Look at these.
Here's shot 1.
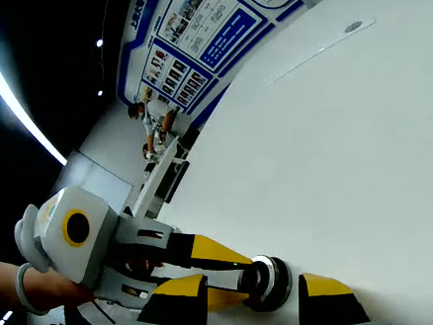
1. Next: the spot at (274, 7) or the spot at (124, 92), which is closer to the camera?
spot at (274, 7)
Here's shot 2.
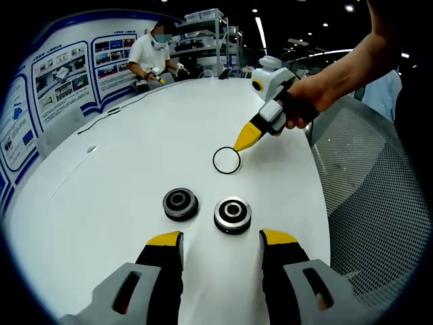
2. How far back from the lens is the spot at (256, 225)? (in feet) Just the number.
0.5
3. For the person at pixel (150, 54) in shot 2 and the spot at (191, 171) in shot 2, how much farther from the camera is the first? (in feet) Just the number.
2.6
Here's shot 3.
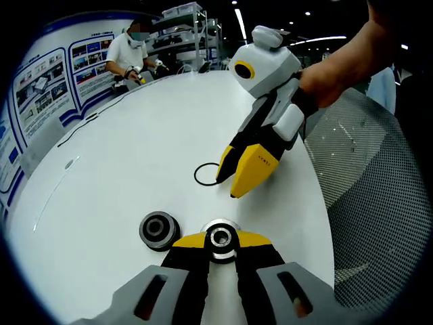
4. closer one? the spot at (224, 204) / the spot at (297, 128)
spot at (297, 128)
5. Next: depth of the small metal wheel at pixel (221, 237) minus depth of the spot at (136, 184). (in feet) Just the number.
-0.2
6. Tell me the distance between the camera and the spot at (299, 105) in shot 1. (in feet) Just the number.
0.9
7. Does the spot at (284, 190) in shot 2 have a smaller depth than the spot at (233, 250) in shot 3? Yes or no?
no
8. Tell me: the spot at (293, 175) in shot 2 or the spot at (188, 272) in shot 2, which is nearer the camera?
spot at (188, 272) in shot 2
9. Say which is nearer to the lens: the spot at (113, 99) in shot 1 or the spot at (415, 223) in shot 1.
spot at (415, 223) in shot 1
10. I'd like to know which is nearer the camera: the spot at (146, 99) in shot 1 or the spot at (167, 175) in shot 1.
spot at (167, 175) in shot 1
